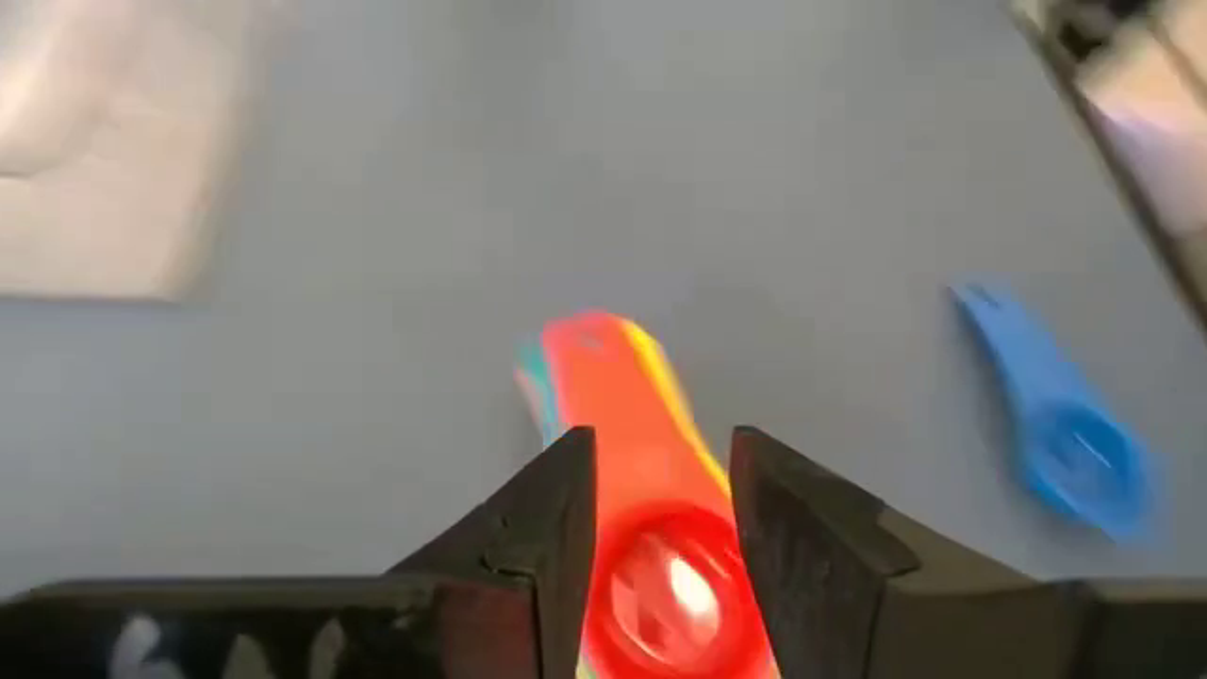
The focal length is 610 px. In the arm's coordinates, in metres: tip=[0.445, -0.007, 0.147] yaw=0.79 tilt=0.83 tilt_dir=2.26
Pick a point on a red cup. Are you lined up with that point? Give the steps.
Red cup: at (649, 564)
Spot straight below the gripper: (613, 535)
Error right in the image ≈ 0.011 m
Error up in the image ≈ -0.007 m
Image right, in the arm's axes = (cos(yaw), sin(yaw)) = (cos(0.79), sin(0.79)) = (0.704, 0.710)
Image up, in the arm's axes = (-sin(yaw), cos(yaw)) = (-0.710, 0.704)
Move = error right · image right + error up · image up = 0.011 · (0.704, 0.710) + (-0.007) · (-0.710, 0.704) = (0.013, 0.003) m
Goal = tip + move = (0.445, -0.007) + (0.013, 0.003) = (0.458, -0.004) m
Length of the move = √(0.013² + 0.003²) = 0.013 m
Lined up (within 0.02 m)? 0.013 < 0.02, so yes
